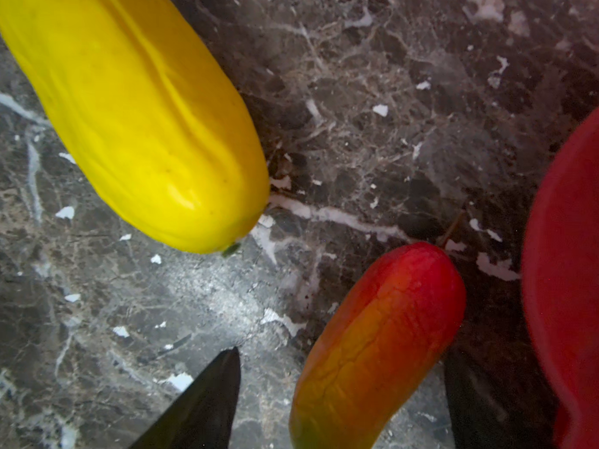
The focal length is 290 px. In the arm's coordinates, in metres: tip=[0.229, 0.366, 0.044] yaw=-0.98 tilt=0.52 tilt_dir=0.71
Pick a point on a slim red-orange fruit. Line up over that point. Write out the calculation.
Slim red-orange fruit: at (368, 348)
Going straight down, the gripper lands at: (338, 360)
Gap right in the image ~ 0.010 m
Gap up in the image ~ 0.006 m
Image right, in the arm's axes = (cos(yaw), sin(yaw)) = (cos(-0.98), sin(-0.98)) = (0.557, -0.830)
Image up, in the arm's axes = (-sin(yaw), cos(yaw)) = (0.830, 0.557)
Move = gap right * image right + gap up * image up = 0.010 * (0.557, -0.830) + 0.006 * (0.830, 0.557) = (0.011, -0.005) m
Target = tip + move = (0.229, 0.366) + (0.011, -0.005) = (0.240, 0.361) m
Length of the move = sqrt(0.011**2 + (-0.005)**2) = 0.012 m
Already lined up (within 0.02 m)? 0.012 < 0.02, so yes
